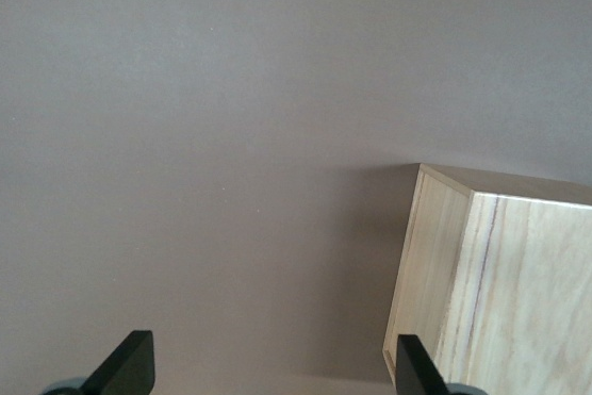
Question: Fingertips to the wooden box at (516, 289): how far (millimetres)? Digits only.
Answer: 420

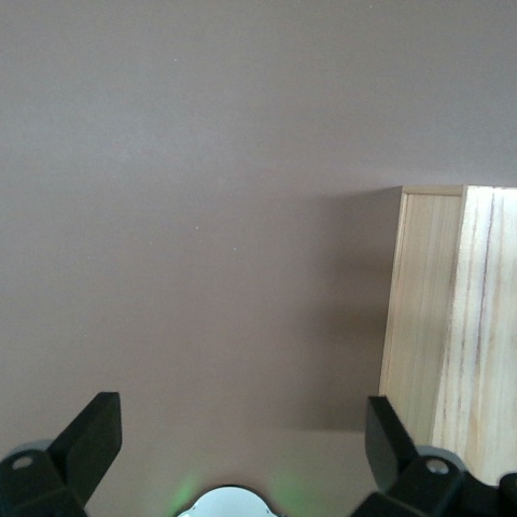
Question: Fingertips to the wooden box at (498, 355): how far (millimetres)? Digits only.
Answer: 396

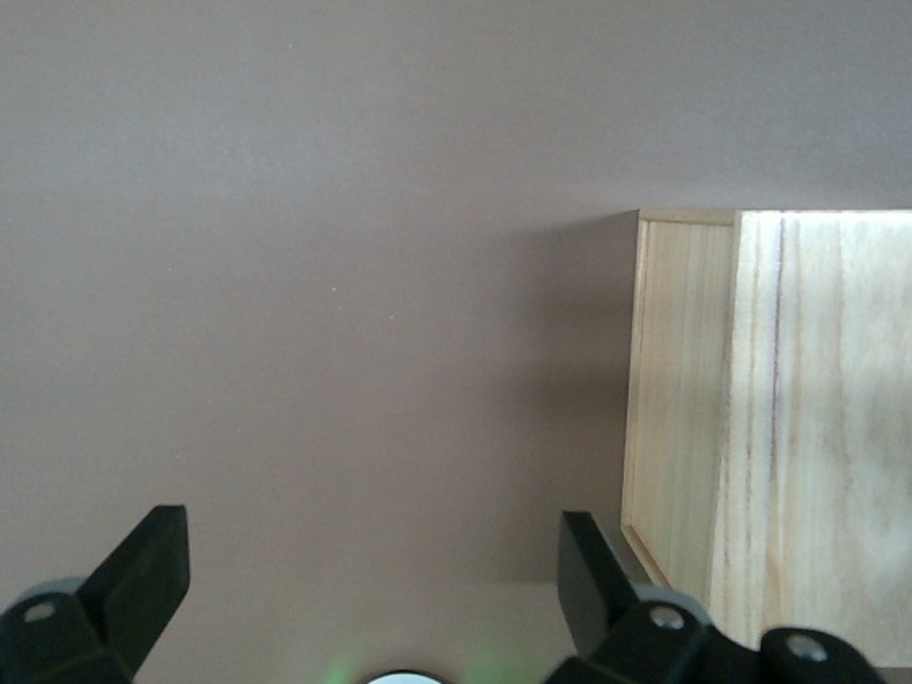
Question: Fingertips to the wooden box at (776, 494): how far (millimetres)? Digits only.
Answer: 407

